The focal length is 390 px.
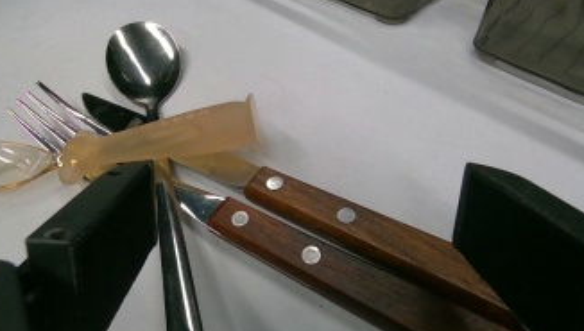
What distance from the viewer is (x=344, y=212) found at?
0.419 ft

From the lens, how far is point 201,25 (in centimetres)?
21.9

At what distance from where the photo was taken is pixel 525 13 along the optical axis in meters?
0.161

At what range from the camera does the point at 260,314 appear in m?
0.118

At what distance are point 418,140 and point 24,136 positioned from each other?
175 mm

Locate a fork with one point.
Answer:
[63,135]

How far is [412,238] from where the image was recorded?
0.120 metres

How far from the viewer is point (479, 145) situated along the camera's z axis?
155 millimetres

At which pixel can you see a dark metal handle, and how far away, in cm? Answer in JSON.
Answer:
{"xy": [180, 294], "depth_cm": 12.0}

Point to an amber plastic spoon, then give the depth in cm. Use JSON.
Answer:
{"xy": [156, 142], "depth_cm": 14.4}

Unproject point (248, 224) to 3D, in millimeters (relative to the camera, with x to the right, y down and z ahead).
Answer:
(-14, 19, 127)

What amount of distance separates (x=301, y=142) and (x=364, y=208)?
0.145 feet

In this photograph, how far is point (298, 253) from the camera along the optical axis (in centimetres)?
12.0

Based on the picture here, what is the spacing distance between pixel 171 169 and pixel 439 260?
101 mm

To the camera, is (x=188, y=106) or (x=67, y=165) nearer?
(x=67, y=165)

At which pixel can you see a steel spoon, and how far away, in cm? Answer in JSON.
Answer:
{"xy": [146, 59], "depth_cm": 18.6}

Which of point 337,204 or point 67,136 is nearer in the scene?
point 337,204

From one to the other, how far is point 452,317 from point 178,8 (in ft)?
0.718

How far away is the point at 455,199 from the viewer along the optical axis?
0.460ft

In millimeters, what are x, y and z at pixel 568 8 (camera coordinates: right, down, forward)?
(103, -59, 149)

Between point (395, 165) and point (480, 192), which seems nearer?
point (480, 192)
